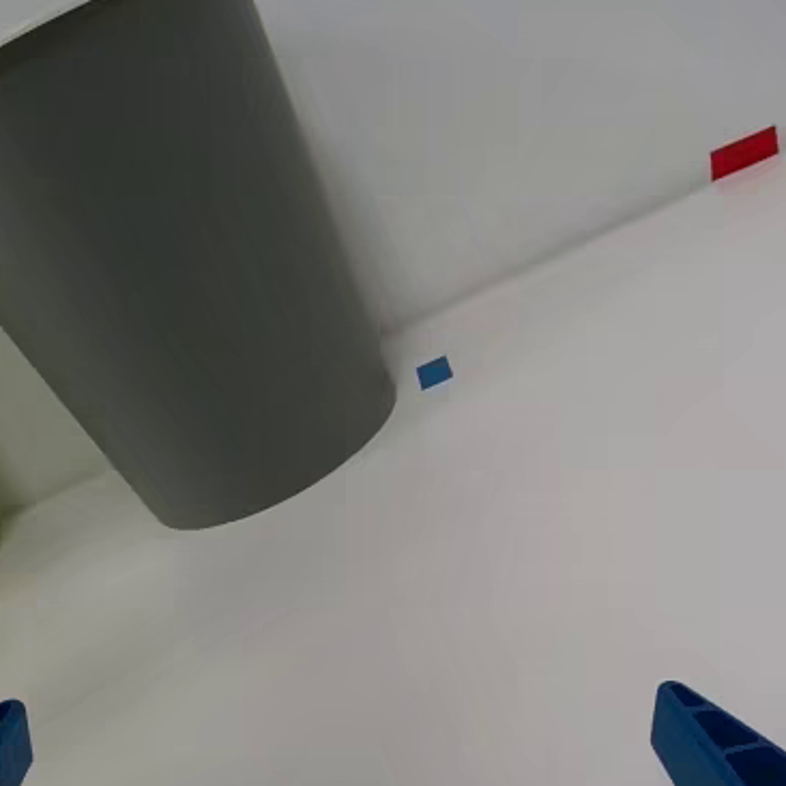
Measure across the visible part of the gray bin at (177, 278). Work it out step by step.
True size ≈ 22.8 cm
Opposite edges: (30, 25), (313, 482)
Apparent size = √((313 - 30)² + (482 - 25)²) = 538 px
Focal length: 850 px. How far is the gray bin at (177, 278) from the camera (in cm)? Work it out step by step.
Depth = focal length × true size / apparent size = 850 × 22.8 / 538 = 36.0 cm
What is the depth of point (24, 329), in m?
0.39
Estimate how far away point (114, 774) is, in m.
0.29
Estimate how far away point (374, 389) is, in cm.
44.8
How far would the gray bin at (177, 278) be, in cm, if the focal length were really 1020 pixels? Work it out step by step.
Depth = focal length × true size / apparent size = 1020 × 22.8 / 538 = 43.2 cm
